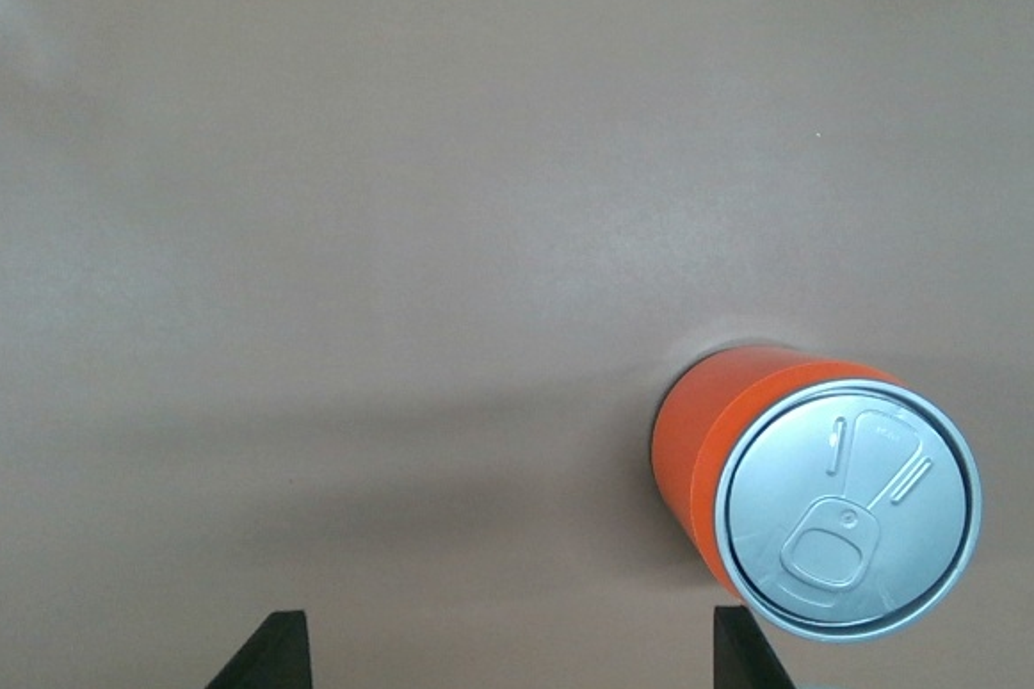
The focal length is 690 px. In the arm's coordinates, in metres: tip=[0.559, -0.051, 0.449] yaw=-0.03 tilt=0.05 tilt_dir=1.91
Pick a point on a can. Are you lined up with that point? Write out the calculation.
Can: at (821, 485)
Spot straight below the gripper: (549, 397)
Offset right in the image ≈ 0.169 m
Offset up in the image ≈ -0.033 m
Image right, in the arm's axes = (cos(yaw), sin(yaw)) = (cos(-0.03), sin(-0.03)) = (1.000, -0.030)
Image up, in the arm's axes = (-sin(yaw), cos(yaw)) = (0.030, 1.000)
Move = offset right · image right + offset up · image up = 0.169 · (1.000, -0.030) + (-0.033) · (0.030, 1.000) = (0.168, -0.038) m
New position = tip + move = (0.559, -0.051) + (0.168, -0.038) = (0.727, -0.089) m
Distance to move = √(0.168² + (-0.038)²) = 0.172 m
Lined up (within 0.02 m)? 0.172 ≥ 0.02, so no
